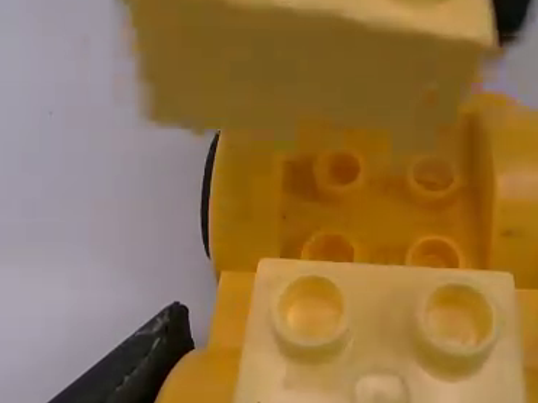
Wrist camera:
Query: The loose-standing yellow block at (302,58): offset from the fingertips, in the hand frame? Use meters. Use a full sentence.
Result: Getting the fingertips onto the loose-standing yellow block at (302,58) requires moving 0.006 metres left, 0.055 metres up and 0.018 metres back.
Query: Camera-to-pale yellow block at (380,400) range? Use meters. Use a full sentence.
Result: Measured from the camera, the pale yellow block at (380,400) is 0.060 metres away.
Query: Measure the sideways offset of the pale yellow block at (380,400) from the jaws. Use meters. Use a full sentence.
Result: Measured left/right from the fingertips, the pale yellow block at (380,400) sits 0.002 metres right.
